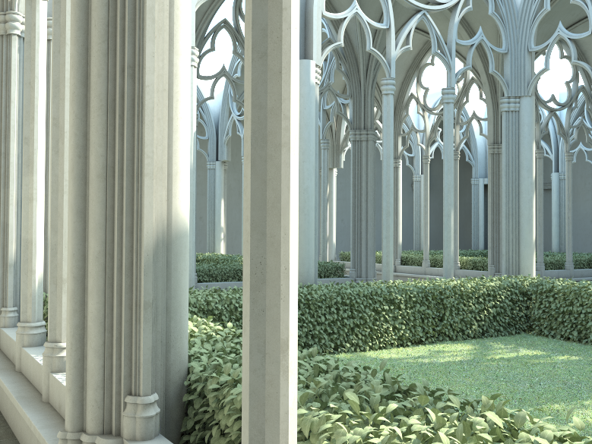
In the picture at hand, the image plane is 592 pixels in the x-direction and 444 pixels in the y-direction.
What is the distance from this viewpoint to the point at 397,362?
8.13 meters

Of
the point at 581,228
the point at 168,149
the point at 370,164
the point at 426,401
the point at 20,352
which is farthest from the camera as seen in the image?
the point at 581,228

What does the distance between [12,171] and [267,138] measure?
19.7 feet

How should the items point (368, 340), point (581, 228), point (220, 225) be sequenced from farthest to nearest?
point (581, 228) > point (220, 225) > point (368, 340)

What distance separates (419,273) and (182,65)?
17992mm

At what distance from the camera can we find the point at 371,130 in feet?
51.8

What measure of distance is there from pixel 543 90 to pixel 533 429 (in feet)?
92.0

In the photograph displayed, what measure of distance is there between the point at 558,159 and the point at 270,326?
26.9 m

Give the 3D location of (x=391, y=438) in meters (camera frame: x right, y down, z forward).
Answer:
(0.35, 0.79, 2.46)

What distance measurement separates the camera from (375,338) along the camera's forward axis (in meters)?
8.95

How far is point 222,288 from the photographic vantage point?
552 inches

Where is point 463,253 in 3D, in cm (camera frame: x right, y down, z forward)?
(692, 128, 2773)

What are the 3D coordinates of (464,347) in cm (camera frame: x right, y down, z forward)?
(232, 173, 926)

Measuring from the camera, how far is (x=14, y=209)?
24.4 feet

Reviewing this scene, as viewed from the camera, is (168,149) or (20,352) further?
(20,352)

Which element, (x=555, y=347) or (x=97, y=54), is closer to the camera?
(x=97, y=54)

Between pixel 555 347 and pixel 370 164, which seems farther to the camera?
pixel 370 164

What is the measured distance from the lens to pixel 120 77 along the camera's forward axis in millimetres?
3524

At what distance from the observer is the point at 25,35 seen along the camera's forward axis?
20.5ft

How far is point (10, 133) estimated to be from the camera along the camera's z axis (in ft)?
24.4

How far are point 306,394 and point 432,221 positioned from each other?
104 ft

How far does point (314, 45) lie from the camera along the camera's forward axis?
9622 millimetres

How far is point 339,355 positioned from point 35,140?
4525 mm
